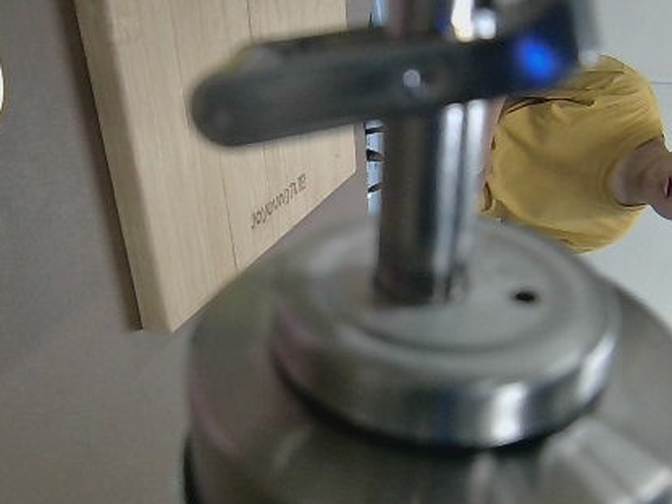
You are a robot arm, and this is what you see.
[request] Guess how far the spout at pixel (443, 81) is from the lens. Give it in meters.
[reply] Depth: 0.116 meters.
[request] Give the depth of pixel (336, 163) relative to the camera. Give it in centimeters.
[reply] That's 51.5 centimeters.
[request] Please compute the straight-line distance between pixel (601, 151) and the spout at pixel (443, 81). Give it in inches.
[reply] Around 68.8 inches, point to point.
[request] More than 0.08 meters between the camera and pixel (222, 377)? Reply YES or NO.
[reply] YES
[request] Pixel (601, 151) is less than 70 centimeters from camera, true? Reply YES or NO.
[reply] NO
